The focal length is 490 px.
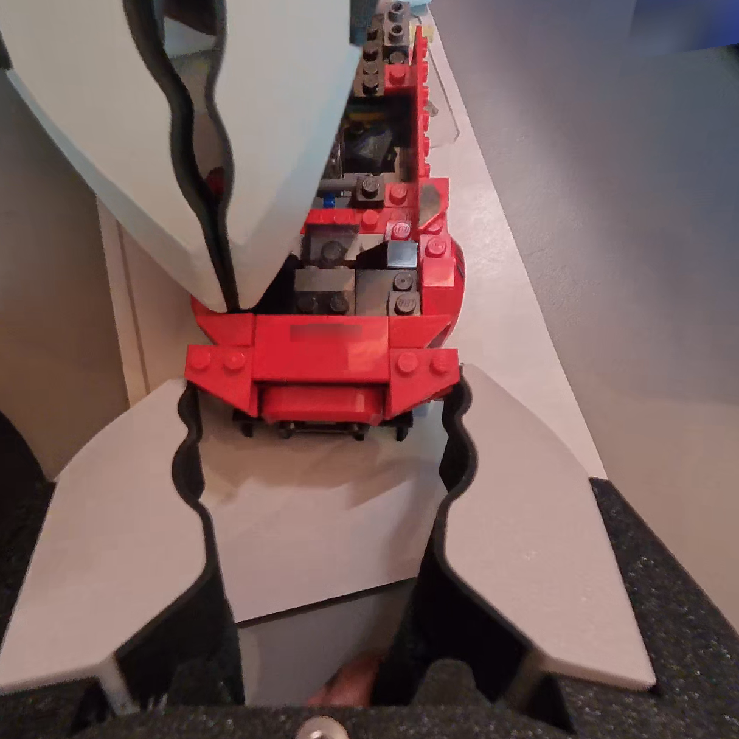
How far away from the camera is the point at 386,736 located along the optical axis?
0.048 meters

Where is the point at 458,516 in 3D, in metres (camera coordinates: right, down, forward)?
(0.015, 0.025, 0.081)

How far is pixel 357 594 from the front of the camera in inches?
5.12

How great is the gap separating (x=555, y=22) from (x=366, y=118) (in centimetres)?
8.7

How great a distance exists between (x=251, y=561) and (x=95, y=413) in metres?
0.065

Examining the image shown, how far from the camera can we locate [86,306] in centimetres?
15.1

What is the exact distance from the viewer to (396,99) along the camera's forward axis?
16.0cm

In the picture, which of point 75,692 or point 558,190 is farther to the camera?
point 558,190

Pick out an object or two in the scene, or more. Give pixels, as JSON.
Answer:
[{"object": "car", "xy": [320, 333]}]

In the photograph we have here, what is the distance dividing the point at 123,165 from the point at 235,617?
0.363 feet

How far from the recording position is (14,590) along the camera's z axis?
0.063m

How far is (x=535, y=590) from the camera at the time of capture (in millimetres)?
69

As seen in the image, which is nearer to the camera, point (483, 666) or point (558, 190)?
point (483, 666)

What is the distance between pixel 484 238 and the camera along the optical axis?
0.166m

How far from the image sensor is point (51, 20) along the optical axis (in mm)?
79

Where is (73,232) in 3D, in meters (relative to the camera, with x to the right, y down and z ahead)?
(-0.098, -0.045, 0.159)

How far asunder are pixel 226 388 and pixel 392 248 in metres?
0.057
